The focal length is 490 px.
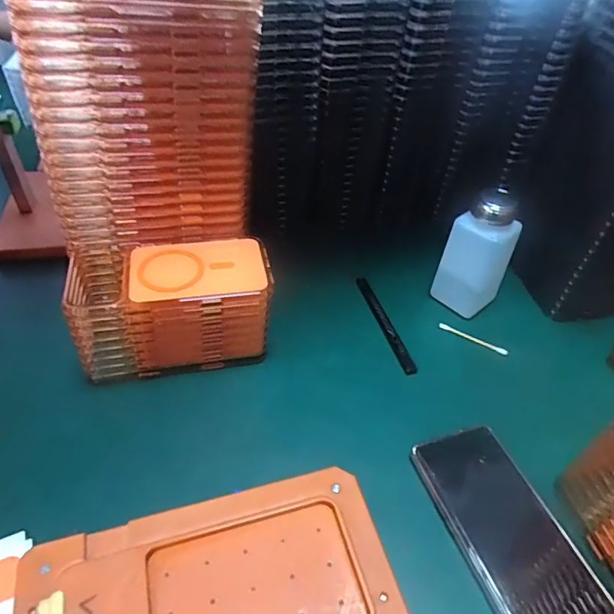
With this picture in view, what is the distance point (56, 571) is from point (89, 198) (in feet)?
1.014

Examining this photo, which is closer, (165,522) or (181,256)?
(165,522)

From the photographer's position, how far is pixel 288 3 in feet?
1.357

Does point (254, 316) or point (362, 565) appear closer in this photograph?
point (362, 565)

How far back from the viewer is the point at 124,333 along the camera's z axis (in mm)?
410

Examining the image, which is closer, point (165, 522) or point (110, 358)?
point (165, 522)

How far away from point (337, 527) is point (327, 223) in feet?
1.284

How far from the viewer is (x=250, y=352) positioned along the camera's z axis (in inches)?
17.73

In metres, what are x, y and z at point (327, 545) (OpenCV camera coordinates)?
(0.012, 0.139, 0.284)

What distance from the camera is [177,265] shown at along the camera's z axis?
1.389 ft

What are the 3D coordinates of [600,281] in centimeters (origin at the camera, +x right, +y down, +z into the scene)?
(30.4, -2.7, 50.7)

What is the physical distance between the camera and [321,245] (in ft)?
2.012

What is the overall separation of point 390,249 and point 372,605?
1.463 feet

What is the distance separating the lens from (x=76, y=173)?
426 mm

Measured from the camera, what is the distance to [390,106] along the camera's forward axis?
52.5 cm

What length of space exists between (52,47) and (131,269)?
6.83 inches

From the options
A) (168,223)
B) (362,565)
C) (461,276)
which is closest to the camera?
(362,565)

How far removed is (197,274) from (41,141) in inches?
6.25

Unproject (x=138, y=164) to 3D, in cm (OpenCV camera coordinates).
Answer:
(-14.0, -11.9, 40.6)

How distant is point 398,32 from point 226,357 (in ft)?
1.152

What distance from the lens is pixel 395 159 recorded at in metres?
0.568

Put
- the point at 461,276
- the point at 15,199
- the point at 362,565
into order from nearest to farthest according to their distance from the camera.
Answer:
the point at 362,565 < the point at 461,276 < the point at 15,199

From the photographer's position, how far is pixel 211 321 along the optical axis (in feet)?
1.359
